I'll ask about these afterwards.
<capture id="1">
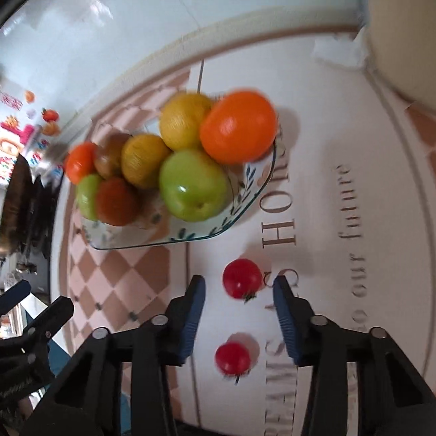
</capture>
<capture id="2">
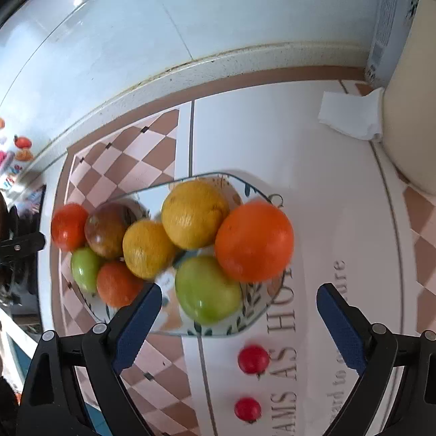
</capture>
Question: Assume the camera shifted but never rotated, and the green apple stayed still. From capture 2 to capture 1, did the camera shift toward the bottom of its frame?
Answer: yes

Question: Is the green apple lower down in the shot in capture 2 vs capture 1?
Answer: yes

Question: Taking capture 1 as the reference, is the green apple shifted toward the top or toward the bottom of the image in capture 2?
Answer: toward the bottom

